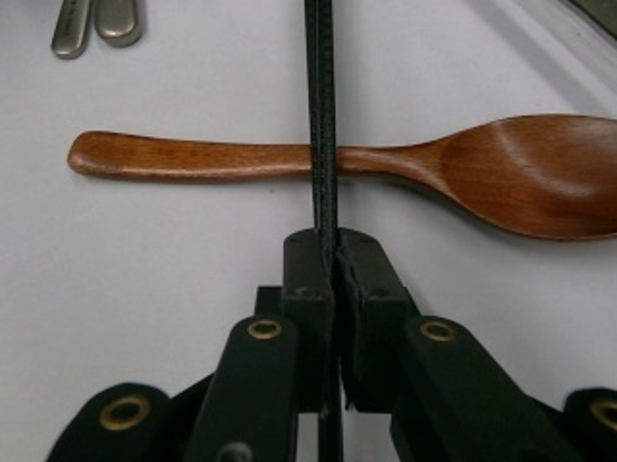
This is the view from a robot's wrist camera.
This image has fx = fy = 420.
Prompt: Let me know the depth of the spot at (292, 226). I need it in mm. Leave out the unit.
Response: 129

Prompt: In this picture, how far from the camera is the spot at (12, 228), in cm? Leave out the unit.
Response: 13.2

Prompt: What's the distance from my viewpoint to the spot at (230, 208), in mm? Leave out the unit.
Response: 132

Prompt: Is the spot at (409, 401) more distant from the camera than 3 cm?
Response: yes

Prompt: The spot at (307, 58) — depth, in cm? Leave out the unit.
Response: 15.1

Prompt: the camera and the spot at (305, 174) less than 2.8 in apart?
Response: no

